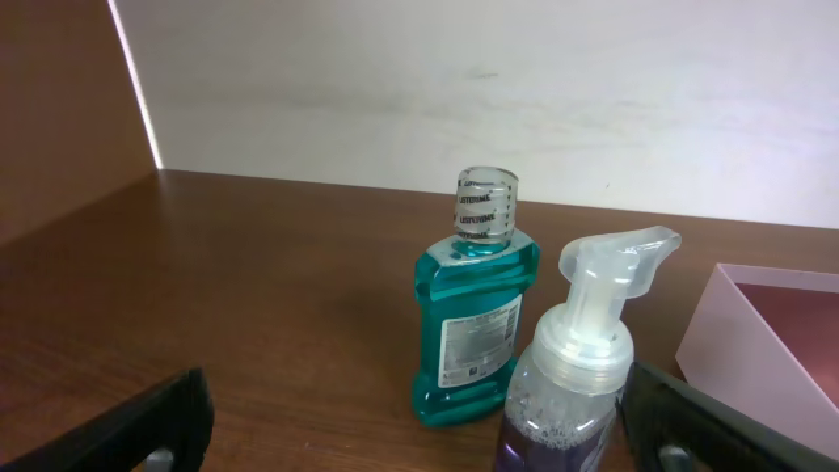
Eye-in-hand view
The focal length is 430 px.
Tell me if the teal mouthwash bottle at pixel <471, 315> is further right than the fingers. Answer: yes
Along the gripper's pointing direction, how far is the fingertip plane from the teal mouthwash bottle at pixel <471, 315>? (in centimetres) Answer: roughly 12.6 cm
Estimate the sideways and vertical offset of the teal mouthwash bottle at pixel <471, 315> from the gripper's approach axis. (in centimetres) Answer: right 2.9 cm / down 7.3 cm
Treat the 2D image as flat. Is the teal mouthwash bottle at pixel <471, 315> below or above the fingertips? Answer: above
